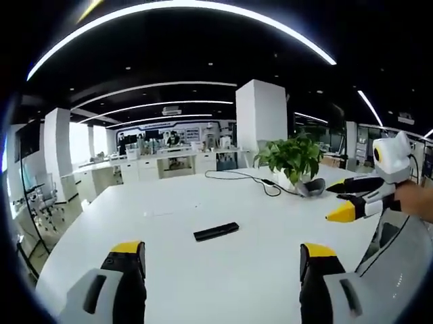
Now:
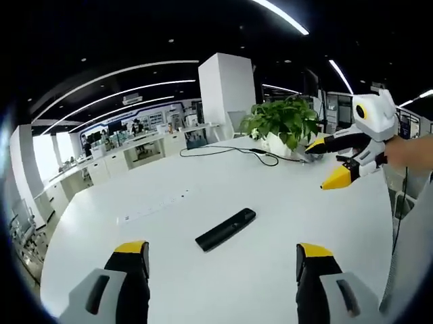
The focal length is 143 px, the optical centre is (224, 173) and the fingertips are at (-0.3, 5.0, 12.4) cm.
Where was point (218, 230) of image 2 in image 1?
[210, 231]
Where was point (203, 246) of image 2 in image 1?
[197, 237]
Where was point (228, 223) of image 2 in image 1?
[218, 228]
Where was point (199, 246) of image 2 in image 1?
[195, 237]
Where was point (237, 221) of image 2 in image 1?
[224, 228]
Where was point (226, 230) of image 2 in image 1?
[215, 232]
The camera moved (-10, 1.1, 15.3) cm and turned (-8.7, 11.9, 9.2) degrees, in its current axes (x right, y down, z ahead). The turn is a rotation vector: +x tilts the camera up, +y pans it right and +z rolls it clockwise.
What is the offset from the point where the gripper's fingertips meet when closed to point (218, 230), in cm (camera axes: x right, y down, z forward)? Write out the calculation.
In image 1: (210, 231)
Lens distortion: small
Corrected for the turn = (210, 231) rotated by (8.7, -11.9, -9.2) degrees = (188, 212)
Shift in x = 188 - 218 = -30 px
Pixels from centre = 188 - 224 = -36 px
Depth = (focal length * move right - pixels from centre * move ahead) / shift = (143 * (-10) - (-36) * 15.3) / (-30) = (-1430 - (-550.8)) / (-30) = -879.2 / (-30) = 29.3 cm
Right of the camera ≈ -1.3 cm
Down from the camera ≈ 12.4 cm
Offset = (right, down, depth) - fingertips = (-1.3, 12.4, 29.3) - (-0.3, 5.0, 12.4) = (-1.0, 7.4, 16.9) cm
Would the fingertips close on that exact spot? no
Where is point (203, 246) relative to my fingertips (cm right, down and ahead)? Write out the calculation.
In image 1: (197, 237)
Lens distortion: small
Corrected for the turn = (197, 237) rotated by (8.7, -11.9, -9.2) degrees = (176, 221)
Shift in x = 176 - 203 = -27 px
Pixels from centre = 176 - 224 = -48 px
Depth = (focal length * move right - pixels from centre * move ahead) / shift = (143 * (-10) - (-48) * 15.3) / (-27) = (-1430 - (-734.4)) / (-27) = -695.6 / (-27) = 25.8 cm
Right of the camera ≈ -4.1 cm
Down from the camera ≈ 14.6 cm
Offset = (right, down, depth) - fingertips = (-4.1, 14.6, 25.8) - (-0.3, 5.0, 12.4) = (-3.8, 9.6, 13.4) cm
Would the fingertips close on that exact spot? no
